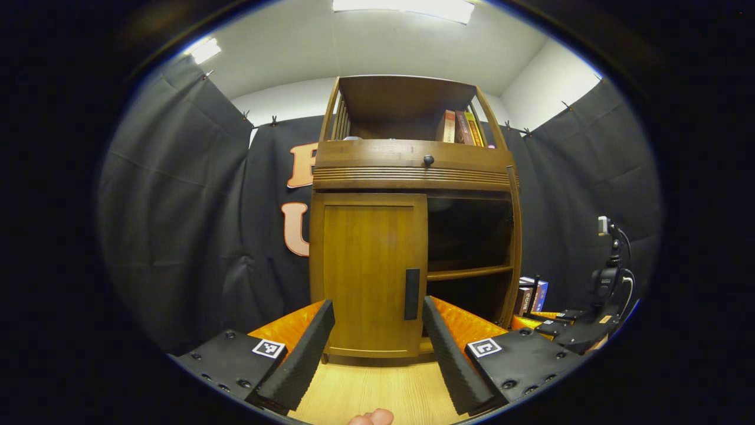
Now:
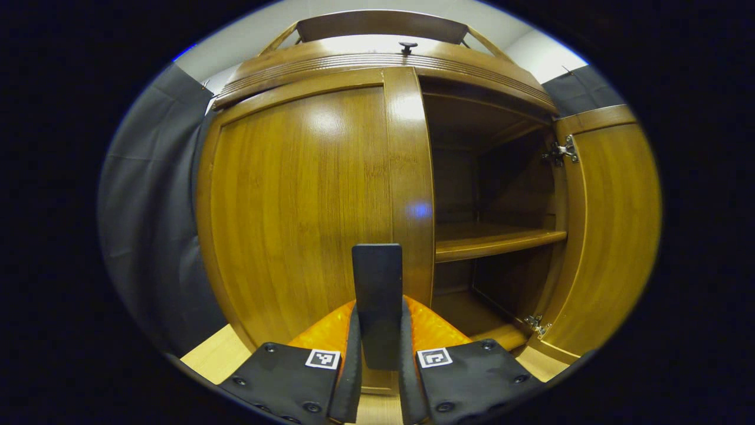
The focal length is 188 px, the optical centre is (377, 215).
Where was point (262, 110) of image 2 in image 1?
[356, 205]
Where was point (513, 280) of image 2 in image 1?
[488, 297]
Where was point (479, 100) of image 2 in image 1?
[464, 197]
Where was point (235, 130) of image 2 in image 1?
[338, 211]
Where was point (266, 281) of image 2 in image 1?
[355, 287]
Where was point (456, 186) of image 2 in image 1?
[454, 232]
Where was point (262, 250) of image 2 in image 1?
[356, 273]
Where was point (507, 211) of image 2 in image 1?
[486, 251]
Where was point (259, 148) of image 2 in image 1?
[356, 226]
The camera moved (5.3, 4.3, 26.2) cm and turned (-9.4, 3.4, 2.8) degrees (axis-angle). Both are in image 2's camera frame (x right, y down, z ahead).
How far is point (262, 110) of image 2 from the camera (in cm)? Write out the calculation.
Match in image 1: (356, 205)
Lens distortion: too large to triangulate
Depth: about 16.0 cm
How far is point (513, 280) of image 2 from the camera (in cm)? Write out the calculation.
Match in image 1: (488, 297)
Lens distortion: too large to triangulate
Depth: about 34.9 cm
